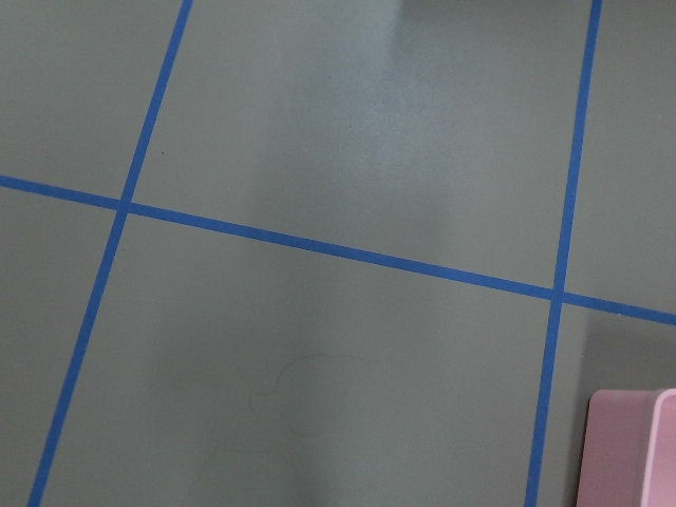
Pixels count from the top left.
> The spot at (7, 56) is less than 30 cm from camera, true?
no
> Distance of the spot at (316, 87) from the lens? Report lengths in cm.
Maybe 46.9 cm.
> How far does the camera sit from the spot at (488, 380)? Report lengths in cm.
42.4 cm or so.
